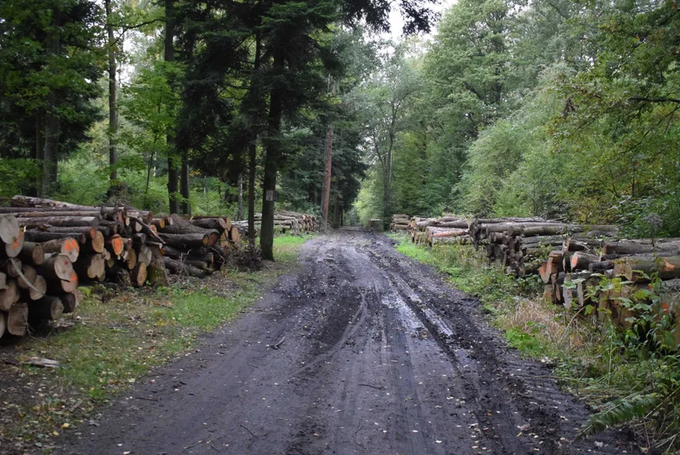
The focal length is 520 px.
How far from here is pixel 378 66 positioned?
130 feet

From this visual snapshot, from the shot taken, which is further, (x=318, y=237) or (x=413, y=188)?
(x=413, y=188)

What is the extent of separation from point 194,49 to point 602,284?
14808mm

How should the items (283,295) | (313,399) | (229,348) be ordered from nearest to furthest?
(313,399) < (229,348) < (283,295)

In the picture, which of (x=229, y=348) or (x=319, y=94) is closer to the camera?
(x=229, y=348)

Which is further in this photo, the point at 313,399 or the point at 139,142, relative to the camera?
the point at 139,142

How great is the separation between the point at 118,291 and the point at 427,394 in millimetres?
6317

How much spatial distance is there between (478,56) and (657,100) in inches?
1182

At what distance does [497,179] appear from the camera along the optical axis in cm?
2646

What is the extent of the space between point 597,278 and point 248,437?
5.48 m

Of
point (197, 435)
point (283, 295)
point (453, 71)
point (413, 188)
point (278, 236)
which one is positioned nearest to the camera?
point (197, 435)

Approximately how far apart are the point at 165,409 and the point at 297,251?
16095mm

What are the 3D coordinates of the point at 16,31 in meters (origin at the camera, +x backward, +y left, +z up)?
(-14.35, 8.82, 5.34)

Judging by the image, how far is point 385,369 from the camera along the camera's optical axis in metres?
6.59

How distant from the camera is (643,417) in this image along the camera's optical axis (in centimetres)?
461

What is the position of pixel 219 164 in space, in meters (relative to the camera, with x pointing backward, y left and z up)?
(-16.67, 3.84, 2.00)

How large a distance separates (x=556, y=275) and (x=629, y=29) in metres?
7.32

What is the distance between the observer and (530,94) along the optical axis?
28.4 m

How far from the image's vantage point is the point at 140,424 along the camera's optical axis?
15.5 ft

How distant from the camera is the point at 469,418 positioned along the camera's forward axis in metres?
5.02

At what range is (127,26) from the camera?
19272 millimetres

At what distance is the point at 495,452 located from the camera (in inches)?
169

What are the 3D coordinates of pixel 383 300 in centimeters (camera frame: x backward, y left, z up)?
(-1127, -95, -158)
